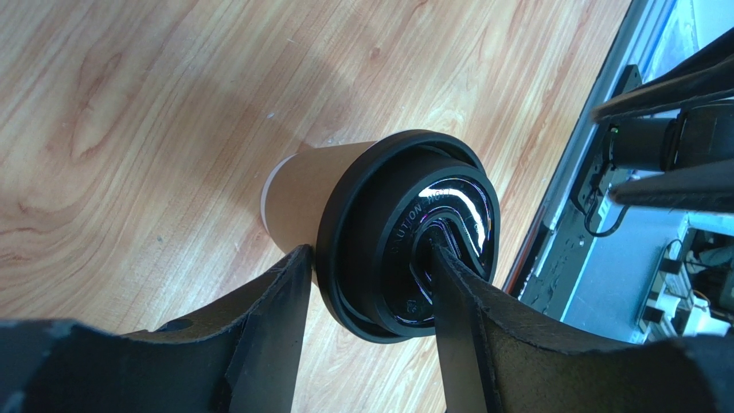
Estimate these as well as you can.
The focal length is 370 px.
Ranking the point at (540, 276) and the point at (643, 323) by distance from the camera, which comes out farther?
The point at (643, 323) is further away.
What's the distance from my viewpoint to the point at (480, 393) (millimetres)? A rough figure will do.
Close to 75 millimeters.
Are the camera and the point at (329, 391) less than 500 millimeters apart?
Yes
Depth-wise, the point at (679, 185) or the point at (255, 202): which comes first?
the point at (679, 185)
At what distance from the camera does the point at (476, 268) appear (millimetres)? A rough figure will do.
I'd say 150 millimeters.
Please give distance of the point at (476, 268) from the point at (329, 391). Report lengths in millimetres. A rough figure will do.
My estimate is 174 millimeters.
